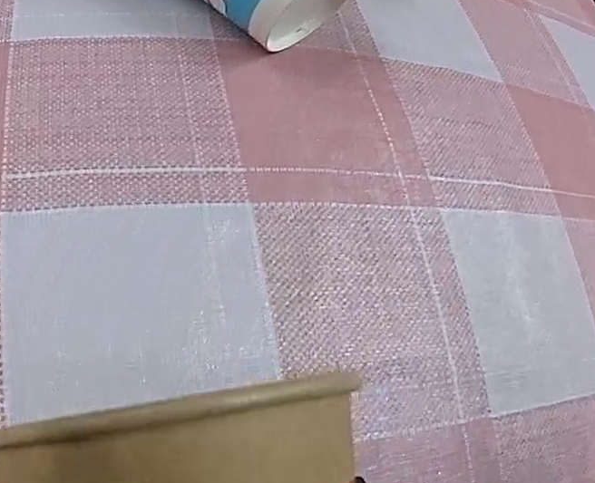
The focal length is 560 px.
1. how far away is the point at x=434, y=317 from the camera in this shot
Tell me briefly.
Somewhere near 182 millimetres.
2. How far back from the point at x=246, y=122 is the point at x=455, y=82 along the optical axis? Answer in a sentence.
It's 53 millimetres deeper.
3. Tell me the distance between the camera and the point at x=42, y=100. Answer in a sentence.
It's roughly 170 millimetres from the lens.
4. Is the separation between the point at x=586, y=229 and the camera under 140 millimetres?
no
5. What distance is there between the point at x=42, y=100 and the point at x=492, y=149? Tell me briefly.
Somewhere around 180 millimetres.
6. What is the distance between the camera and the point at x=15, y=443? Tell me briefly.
Looks like 66 millimetres.
